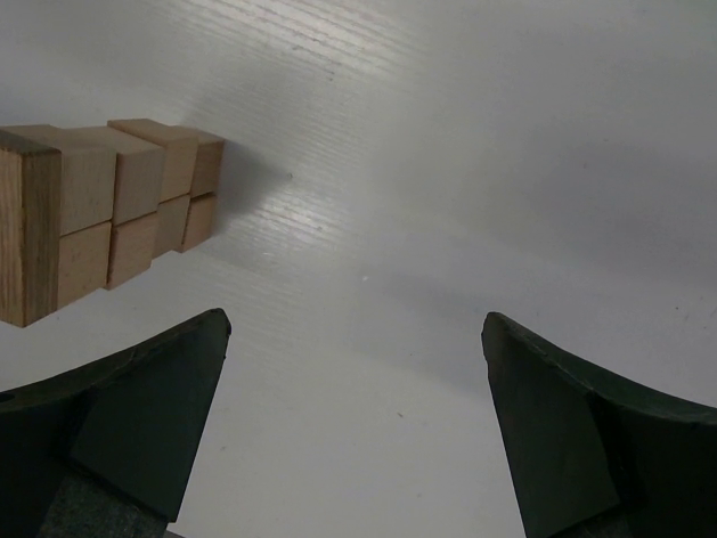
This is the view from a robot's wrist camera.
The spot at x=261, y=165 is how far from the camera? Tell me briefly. 0.255 m, roughly.
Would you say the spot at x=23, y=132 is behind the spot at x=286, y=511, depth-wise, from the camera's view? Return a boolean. False
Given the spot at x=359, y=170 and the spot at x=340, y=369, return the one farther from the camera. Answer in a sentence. The spot at x=340, y=369, it's more distant.
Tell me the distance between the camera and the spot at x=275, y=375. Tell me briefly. 0.302 m, roughly.
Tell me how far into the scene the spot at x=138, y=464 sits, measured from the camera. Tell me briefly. Estimated at 0.097 m.
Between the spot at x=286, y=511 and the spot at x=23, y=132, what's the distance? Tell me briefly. Approximately 0.306 m.
